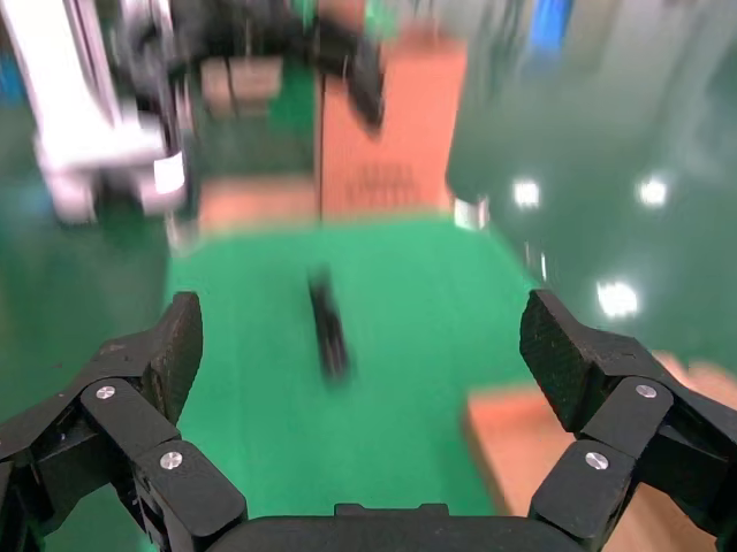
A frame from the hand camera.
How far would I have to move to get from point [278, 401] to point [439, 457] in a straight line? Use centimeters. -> 19.0 cm
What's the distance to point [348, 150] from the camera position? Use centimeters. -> 155.7 cm
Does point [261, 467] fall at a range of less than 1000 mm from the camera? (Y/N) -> Y
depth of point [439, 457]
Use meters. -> 0.543 m
